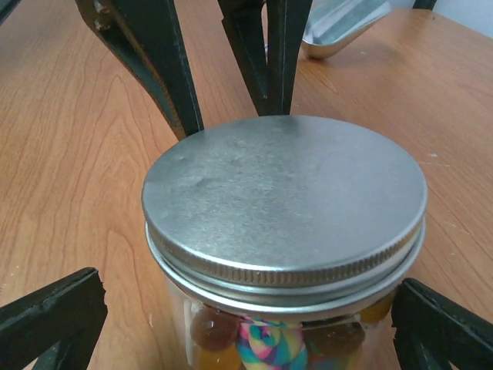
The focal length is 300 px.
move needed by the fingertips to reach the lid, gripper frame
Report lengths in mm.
5 to the right, then 32 up, then 4 back
